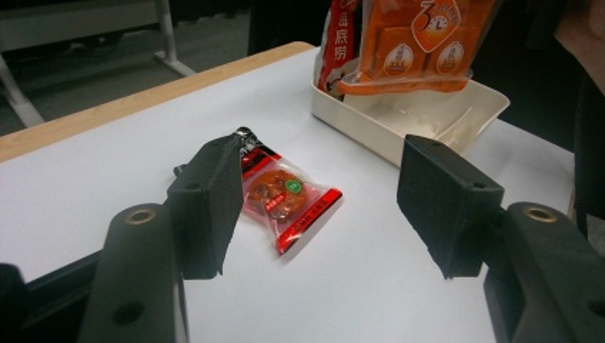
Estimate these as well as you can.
Which is nearer to the camera, would you say: the tray located at (385, 132) or the packet located at (286, 199)?
=> The packet
Tell me the distance from the viewpoint to the spot at pixel (131, 15). Round it. Say it as you would aloud.
=> One hundred sixty centimetres
Please determine whether the spot at pixel (310, 326) is closer to the camera than the spot at pixel (316, 30). (yes/no)
=> Yes
Under 60 centimetres from the camera, the spot at pixel (76, 17)? (yes/no)
=> No
ok so the spot at pixel (149, 132) and the spot at pixel (240, 47), which one is further away from the camera in this shot
=> The spot at pixel (240, 47)
Please report the distance between the lens and the spot at pixel (445, 183). Round it. Say it as you would aloud.
=> Eight centimetres
distance the packet located at (286, 199) and the spot at pixel (149, 132)
Round it. Say it as you would aloud.
=> Twenty-one centimetres
